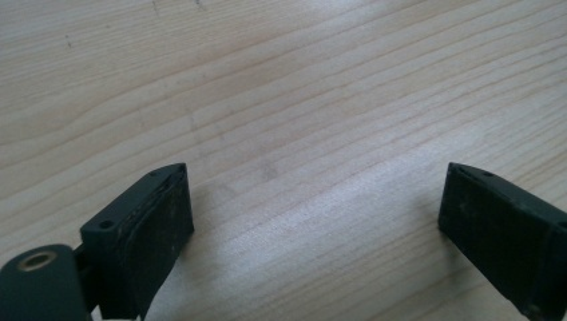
Q1. For the surface at column 304, row 249 and the surface at column 119, row 64, which is farther from the camera?
A1. the surface at column 119, row 64

Q2. What's the camera's distance to the surface at column 229, row 240?
A2. 3.9 inches

Q3. What is the depth value of the surface at column 516, row 133?
A3. 4.5 inches

Q4. Is the surface at column 460, row 216 less than 6.5 inches away from where the picture was taken?
A4. yes

